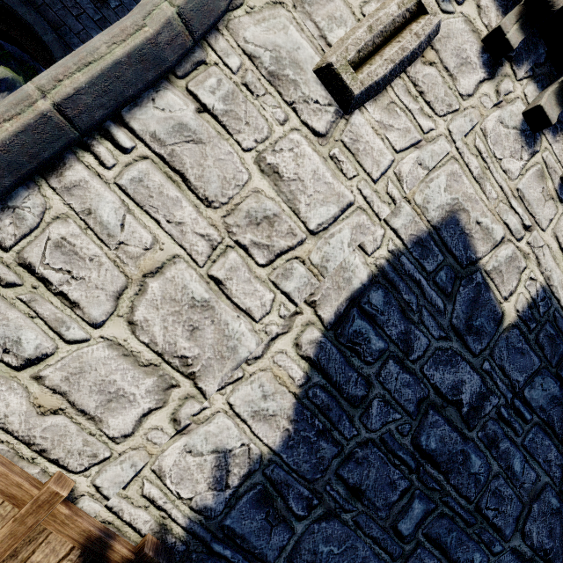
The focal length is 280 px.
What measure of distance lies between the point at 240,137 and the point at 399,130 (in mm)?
1721

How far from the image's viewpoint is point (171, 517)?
8.37 ft

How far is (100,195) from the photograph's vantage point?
2301 mm

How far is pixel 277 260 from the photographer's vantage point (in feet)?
8.87

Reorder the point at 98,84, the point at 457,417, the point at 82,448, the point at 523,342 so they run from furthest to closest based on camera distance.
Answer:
1. the point at 523,342
2. the point at 457,417
3. the point at 82,448
4. the point at 98,84

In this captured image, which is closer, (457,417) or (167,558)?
(167,558)

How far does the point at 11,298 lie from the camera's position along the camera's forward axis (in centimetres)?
217

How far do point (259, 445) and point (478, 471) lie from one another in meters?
2.86

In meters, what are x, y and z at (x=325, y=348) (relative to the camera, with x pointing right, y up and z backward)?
(0.46, -0.69, -2.90)

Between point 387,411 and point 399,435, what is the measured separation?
334 mm

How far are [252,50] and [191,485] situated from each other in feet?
13.2

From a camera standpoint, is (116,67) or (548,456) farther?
(548,456)

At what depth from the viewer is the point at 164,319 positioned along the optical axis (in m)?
2.46

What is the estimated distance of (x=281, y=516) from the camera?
111 inches

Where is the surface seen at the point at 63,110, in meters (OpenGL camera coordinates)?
(-1.59, 1.25, -2.05)

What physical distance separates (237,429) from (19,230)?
247 cm

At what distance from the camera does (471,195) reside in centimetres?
333

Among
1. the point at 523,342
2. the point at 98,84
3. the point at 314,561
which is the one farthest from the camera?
the point at 523,342

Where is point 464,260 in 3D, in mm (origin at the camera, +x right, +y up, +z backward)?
(2157, 244, -3326)

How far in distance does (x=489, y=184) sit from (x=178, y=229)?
361cm

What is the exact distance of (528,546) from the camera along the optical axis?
3.74 metres

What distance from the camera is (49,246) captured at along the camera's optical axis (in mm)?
2221

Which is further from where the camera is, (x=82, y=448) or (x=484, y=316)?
(x=484, y=316)
